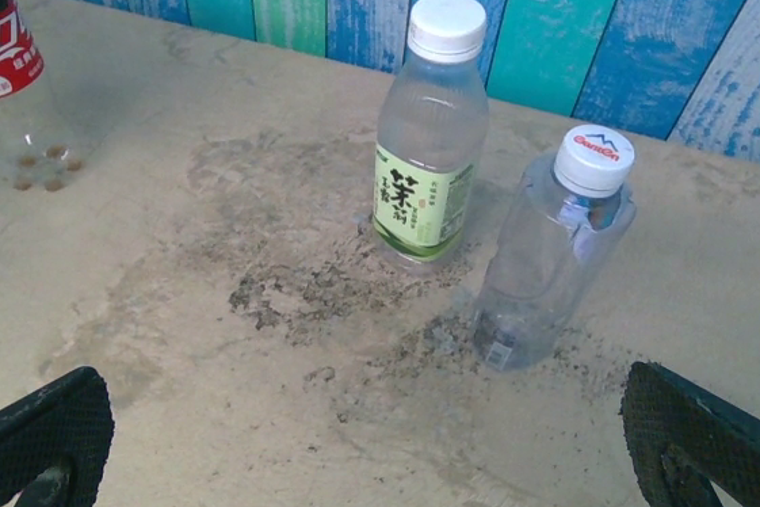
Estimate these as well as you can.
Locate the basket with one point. I can't spot any basket.
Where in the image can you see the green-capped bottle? I can't find the green-capped bottle in this picture.
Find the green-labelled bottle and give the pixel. (x=428, y=161)
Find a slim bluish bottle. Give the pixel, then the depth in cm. (x=547, y=258), 26.7 cm
